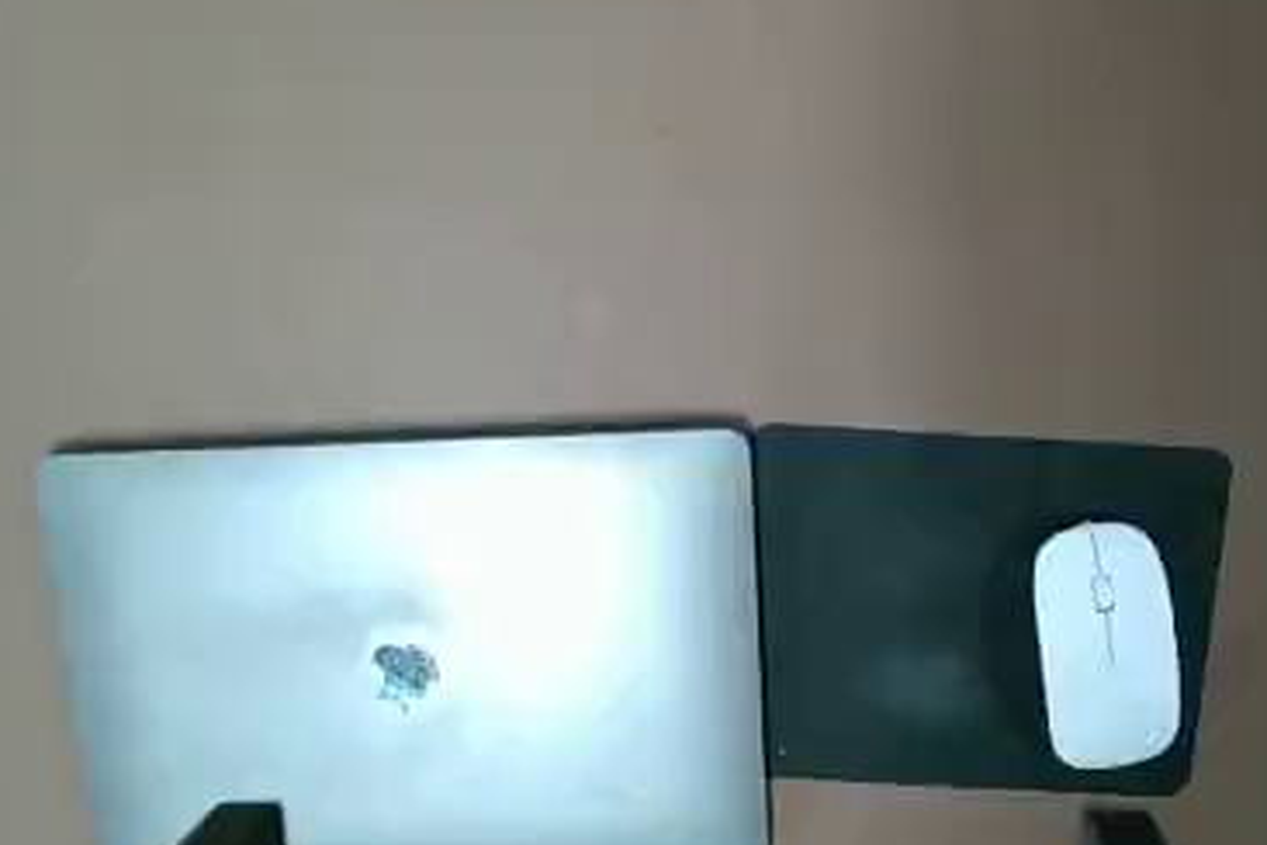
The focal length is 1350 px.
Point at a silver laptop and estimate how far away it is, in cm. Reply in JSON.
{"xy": [462, 645], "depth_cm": 58.3}
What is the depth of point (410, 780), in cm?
59.6
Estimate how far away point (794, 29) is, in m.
0.543
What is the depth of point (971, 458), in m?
0.579
